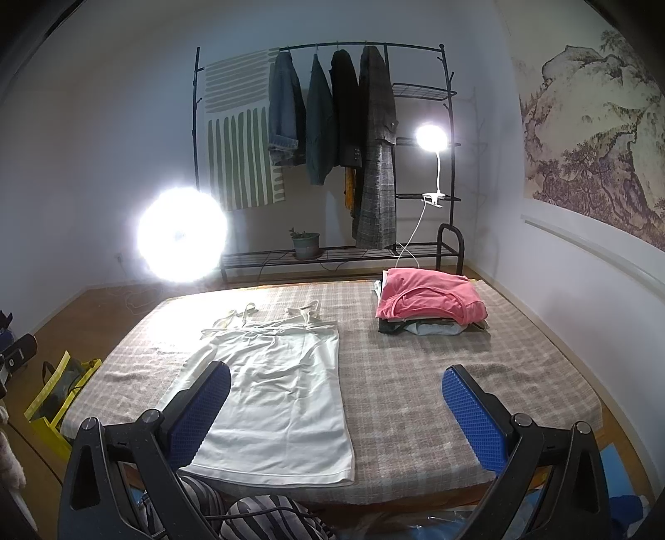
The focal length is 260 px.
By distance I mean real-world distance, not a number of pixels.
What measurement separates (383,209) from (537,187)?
815mm

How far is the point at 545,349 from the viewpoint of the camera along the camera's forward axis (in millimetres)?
437

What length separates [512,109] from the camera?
2.874 feet

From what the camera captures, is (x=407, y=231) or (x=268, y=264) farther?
(x=407, y=231)

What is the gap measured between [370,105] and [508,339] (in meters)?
1.020

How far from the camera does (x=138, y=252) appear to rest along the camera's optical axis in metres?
1.725

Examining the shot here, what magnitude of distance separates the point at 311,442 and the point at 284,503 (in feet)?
0.342

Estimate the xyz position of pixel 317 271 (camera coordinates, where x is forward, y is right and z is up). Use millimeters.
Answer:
(1715, -119, 119)

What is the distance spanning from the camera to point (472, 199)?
5.152ft

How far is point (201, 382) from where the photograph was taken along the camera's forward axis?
0.086 metres

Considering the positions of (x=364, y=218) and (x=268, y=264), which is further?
(x=268, y=264)

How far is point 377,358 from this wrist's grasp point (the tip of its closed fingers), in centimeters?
37.9

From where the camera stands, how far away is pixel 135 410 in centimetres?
34.9

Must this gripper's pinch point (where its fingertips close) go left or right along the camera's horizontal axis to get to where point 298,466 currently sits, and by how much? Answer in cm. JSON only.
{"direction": "left", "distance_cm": 5.0}

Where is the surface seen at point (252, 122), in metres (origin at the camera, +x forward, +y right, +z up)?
(1.063, -0.424, 0.853)

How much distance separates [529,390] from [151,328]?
98.4cm

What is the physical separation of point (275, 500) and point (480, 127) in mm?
2026

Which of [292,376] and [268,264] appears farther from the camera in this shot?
[268,264]

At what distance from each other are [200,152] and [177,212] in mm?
715

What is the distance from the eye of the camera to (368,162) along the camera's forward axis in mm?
989

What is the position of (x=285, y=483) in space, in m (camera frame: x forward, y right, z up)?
(0.253, -0.064, -0.250)

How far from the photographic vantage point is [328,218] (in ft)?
5.565

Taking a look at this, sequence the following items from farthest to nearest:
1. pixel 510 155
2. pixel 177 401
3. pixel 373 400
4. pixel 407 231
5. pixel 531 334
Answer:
pixel 407 231 > pixel 510 155 > pixel 531 334 > pixel 373 400 > pixel 177 401

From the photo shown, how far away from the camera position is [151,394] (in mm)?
395

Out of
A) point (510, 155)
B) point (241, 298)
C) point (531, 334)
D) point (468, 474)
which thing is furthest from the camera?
point (510, 155)

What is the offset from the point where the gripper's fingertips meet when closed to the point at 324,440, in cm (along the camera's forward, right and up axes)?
(19.0, -1.6, -17.9)

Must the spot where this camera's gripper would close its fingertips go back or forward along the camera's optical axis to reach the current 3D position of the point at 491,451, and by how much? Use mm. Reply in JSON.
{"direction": "back", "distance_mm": 67}
